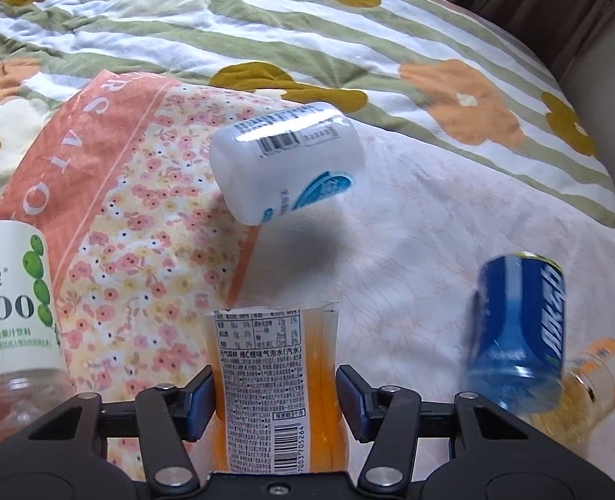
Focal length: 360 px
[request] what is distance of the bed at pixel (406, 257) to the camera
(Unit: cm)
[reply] 23.4
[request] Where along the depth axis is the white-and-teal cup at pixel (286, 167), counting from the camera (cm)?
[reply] 18.2
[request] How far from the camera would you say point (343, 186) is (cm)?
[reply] 20.9
